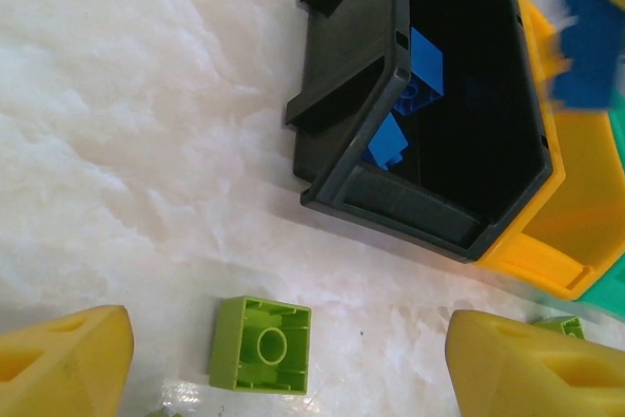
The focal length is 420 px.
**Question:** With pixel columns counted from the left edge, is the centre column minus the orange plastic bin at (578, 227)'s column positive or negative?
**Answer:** Negative

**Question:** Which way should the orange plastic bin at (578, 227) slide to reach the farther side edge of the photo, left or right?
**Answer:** Left

